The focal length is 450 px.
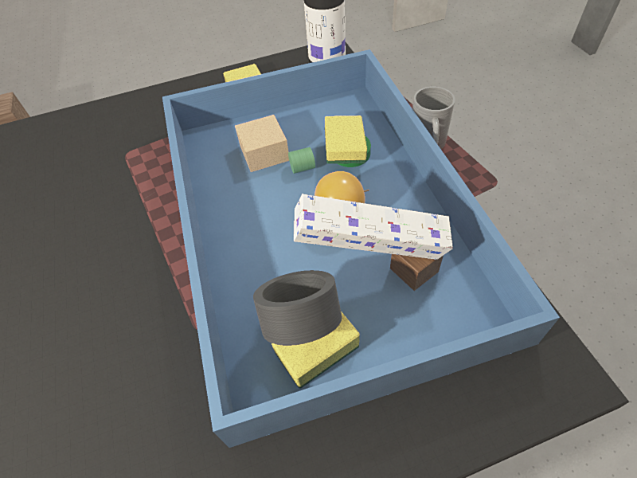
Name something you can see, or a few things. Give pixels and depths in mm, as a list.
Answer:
- box (263,143): 752 mm
- mug (435,117): 725 mm

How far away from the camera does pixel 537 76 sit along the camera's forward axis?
2.066 m

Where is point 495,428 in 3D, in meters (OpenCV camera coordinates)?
(0.203, 0.217, 0.512)

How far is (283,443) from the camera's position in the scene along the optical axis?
51.6 centimetres

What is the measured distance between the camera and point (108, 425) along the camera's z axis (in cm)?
54.0

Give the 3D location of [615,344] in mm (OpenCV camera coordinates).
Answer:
(860, 305, 1291)

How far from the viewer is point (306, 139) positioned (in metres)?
0.823

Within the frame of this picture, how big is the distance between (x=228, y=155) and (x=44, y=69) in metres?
2.152

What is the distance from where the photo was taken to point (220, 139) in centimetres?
83.7

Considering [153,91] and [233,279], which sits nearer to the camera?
[233,279]

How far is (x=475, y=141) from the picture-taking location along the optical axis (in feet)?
6.014

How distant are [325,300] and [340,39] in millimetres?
591

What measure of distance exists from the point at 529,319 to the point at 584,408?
0.126m

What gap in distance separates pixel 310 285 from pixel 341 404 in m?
0.144

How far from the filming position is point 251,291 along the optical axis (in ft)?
2.084

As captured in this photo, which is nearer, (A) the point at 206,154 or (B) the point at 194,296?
(B) the point at 194,296

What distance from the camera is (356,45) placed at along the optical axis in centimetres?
231.6

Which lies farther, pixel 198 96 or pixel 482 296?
pixel 198 96
